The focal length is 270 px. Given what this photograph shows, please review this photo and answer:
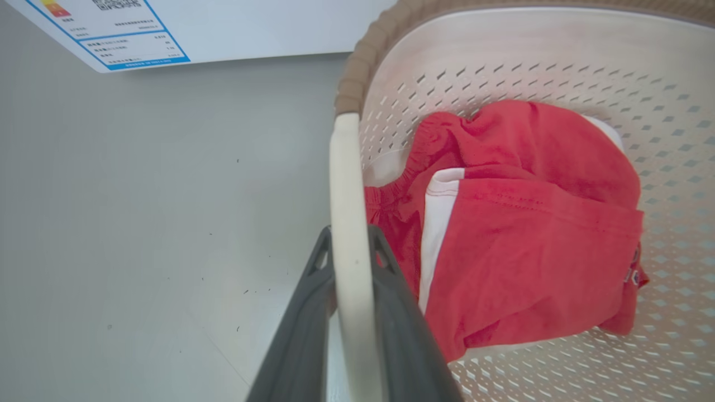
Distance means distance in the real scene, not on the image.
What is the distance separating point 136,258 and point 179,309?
5.9cm

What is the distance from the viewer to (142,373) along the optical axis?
218 mm

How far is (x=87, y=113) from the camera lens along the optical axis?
0.232 meters

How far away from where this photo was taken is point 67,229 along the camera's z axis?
0.234 metres

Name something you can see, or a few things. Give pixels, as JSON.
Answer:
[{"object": "blue-bordered label", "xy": [111, 34]}]

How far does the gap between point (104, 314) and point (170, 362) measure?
0.073 meters

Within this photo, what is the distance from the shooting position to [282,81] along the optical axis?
0.800 feet

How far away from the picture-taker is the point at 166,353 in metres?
0.222

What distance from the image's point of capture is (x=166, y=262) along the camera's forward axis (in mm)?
232

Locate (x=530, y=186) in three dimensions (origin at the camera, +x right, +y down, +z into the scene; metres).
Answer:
(0.097, -0.004, 0.149)

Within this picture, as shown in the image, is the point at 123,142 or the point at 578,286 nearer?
the point at 578,286

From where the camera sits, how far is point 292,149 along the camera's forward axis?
24.1 cm

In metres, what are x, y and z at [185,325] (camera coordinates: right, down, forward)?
(-0.143, 0.112, 0.226)

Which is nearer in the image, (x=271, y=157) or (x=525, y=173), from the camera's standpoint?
(x=525, y=173)

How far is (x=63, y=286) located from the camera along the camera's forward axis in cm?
22.8

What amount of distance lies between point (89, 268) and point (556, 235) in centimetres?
35.9

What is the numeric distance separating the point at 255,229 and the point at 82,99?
0.194 metres
